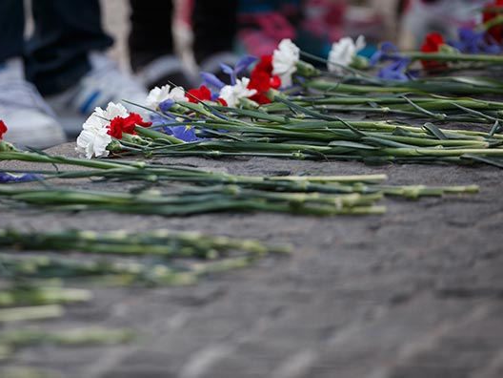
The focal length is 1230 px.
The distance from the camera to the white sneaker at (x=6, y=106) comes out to 2.0 meters.
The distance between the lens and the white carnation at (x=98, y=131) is 1.5 meters.
